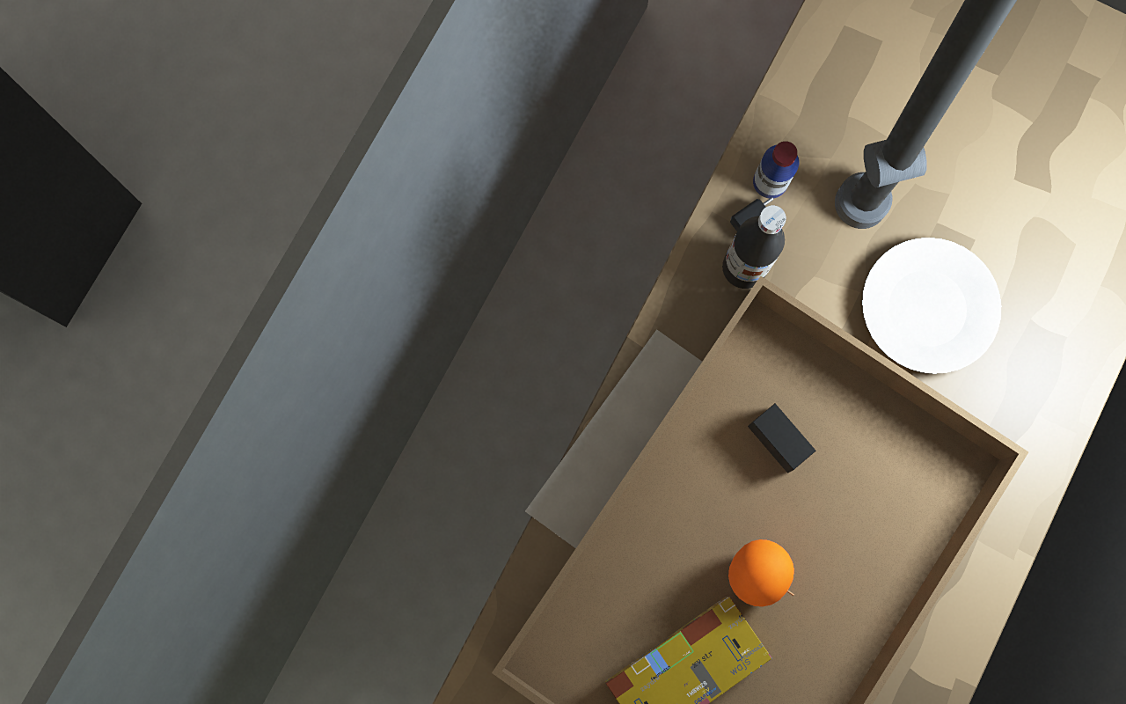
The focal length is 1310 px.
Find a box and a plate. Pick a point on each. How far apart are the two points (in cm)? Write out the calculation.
Box: pixel (693, 661), depth ≈ 162.5 cm
Plate: pixel (932, 305), depth ≈ 175.0 cm
Gap in the image plane ≈ 55.3 cm
Depth gap = 175.0 - 162.5 = 12.5 cm
Total distance = √(gap in the image plane² + depth gap²) = √(55.3² + 12.5²) = 56.7 cm
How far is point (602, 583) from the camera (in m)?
1.680
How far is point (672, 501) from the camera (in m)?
1.701
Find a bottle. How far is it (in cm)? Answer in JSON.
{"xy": [776, 170], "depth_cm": 168.8}
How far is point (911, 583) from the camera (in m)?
1.684
